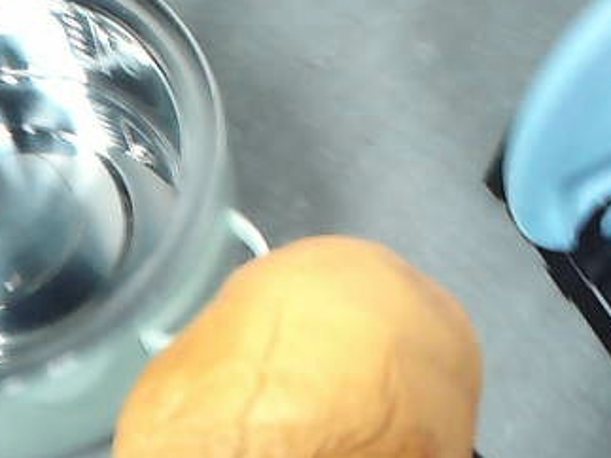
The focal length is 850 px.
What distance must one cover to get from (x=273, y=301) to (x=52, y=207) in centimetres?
40.4

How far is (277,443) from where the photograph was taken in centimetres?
9.4

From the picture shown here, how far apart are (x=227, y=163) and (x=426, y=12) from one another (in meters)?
0.265

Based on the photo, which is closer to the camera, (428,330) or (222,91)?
(428,330)

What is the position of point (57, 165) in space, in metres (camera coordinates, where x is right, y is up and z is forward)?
(-0.142, 0.036, 0.491)

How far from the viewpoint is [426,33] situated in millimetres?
588

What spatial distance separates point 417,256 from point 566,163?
101 mm

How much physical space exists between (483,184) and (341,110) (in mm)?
102

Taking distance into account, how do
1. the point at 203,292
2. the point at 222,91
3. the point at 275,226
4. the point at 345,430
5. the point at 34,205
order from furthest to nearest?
the point at 222,91, the point at 275,226, the point at 34,205, the point at 203,292, the point at 345,430

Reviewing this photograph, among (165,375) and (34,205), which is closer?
(165,375)

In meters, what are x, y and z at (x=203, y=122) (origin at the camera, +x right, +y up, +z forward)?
(-0.046, 0.048, 0.391)

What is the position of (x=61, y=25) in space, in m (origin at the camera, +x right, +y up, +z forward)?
(-0.123, 0.102, 0.437)

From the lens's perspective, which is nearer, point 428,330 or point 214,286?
point 428,330

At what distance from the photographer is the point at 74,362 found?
0.343 metres

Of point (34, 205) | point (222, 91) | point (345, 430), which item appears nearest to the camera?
point (345, 430)

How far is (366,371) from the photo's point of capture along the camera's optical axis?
0.097 meters

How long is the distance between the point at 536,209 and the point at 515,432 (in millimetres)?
124

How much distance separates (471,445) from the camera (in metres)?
0.107

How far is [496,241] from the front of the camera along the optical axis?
1.718ft

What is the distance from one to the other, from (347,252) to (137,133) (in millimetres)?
368

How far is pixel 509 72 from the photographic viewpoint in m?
0.577

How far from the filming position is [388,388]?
0.318 feet

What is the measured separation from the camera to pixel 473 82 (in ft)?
1.880
